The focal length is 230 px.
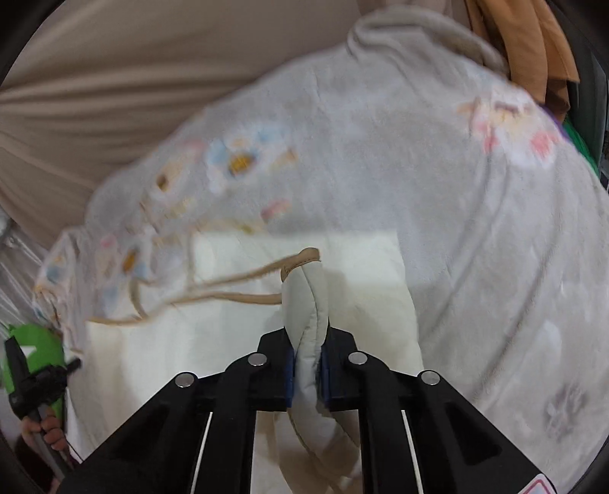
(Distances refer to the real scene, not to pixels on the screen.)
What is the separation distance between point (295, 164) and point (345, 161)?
0.247ft

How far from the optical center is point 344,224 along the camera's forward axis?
247 mm

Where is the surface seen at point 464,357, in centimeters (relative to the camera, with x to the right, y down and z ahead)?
(12.6, 7.9, 14.4)

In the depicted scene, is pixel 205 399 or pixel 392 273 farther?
pixel 392 273

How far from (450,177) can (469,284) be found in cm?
12.8

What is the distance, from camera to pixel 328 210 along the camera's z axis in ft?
0.866

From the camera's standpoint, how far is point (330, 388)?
6.9cm

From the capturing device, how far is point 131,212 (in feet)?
1.561

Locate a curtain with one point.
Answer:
[114,76]

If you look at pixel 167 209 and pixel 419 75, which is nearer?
pixel 419 75

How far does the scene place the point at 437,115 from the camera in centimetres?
26.6

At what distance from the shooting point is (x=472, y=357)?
0.140 m

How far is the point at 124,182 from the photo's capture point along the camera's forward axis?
529 millimetres

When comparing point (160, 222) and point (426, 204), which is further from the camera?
point (160, 222)

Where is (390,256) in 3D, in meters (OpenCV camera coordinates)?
(0.078, -0.001, 0.207)

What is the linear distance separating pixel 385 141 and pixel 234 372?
31.3 centimetres

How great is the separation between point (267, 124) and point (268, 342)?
404 millimetres

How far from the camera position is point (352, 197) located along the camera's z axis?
259 millimetres
